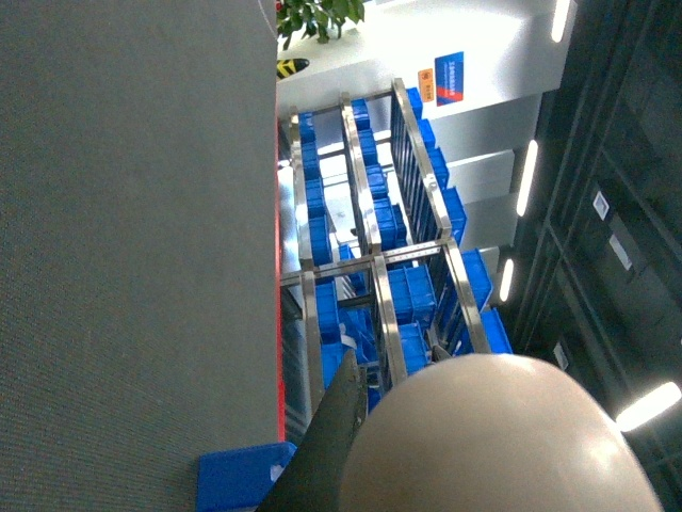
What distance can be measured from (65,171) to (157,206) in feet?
0.39

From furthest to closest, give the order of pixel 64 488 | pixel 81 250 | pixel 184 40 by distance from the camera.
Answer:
pixel 184 40 > pixel 81 250 > pixel 64 488

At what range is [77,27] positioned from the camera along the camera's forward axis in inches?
13.10

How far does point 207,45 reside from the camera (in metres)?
0.65

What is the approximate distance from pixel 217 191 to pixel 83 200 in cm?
28.2

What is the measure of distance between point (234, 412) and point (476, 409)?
18.08 inches

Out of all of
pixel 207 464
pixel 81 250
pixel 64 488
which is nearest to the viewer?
pixel 64 488

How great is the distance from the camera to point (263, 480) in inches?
13.63

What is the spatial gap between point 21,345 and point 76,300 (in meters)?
0.05

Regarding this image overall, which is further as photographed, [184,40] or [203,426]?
[184,40]

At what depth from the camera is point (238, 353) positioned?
53.5 cm

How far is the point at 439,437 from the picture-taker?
3.07 inches

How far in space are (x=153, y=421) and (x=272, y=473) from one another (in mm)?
103

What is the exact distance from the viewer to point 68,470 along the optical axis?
0.24 m

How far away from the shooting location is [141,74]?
1.383 feet

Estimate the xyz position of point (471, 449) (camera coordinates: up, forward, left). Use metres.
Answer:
(-0.032, 0.075, -0.021)

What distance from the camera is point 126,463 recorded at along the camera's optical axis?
292mm

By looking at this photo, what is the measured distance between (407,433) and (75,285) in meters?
0.27

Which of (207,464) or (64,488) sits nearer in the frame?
(64,488)

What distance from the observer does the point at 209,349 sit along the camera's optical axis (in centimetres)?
45.5

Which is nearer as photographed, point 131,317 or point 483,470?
point 483,470

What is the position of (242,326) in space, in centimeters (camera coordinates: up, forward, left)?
(-8.2, 56.7, 14.3)

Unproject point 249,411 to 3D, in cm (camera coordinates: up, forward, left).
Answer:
(-18.3, 53.5, 12.6)
